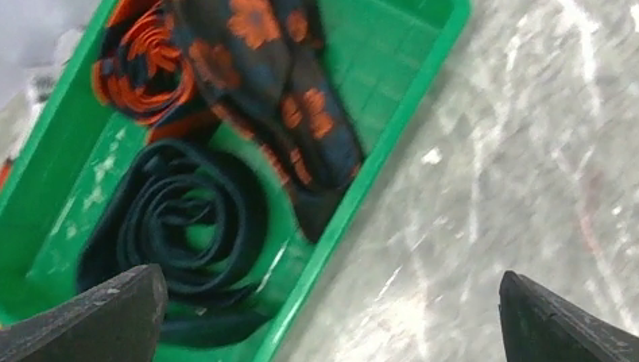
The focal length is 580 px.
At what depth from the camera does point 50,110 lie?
46.1 centimetres

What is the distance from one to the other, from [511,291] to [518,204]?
0.982ft

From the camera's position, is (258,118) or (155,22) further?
(155,22)

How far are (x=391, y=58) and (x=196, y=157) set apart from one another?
165 mm

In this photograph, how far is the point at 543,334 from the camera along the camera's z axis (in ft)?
0.365

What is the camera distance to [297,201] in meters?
0.400

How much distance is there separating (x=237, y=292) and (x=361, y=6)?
9.43 inches

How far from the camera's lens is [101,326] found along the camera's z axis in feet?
0.373

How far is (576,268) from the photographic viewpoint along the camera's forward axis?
15.82 inches

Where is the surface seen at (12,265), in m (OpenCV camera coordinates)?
(-0.249, 0.069, 0.483)

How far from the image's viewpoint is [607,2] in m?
0.417

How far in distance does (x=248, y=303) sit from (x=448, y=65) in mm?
237

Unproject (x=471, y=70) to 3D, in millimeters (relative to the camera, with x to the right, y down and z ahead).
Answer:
(115, -82, 437)

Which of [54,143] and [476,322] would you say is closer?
[476,322]

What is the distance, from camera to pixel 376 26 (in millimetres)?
454

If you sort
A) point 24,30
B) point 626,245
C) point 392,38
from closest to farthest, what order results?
point 626,245 → point 392,38 → point 24,30

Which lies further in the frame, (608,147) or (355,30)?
(355,30)

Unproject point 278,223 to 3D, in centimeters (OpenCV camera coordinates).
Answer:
(-3.1, 3.3, 45.4)

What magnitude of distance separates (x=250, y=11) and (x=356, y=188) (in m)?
0.161

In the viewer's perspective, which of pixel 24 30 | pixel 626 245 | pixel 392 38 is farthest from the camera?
pixel 24 30

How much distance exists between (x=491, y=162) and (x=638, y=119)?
10.7 centimetres

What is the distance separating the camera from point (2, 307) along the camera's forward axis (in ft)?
1.455

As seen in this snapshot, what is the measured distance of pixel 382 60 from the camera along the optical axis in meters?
0.450
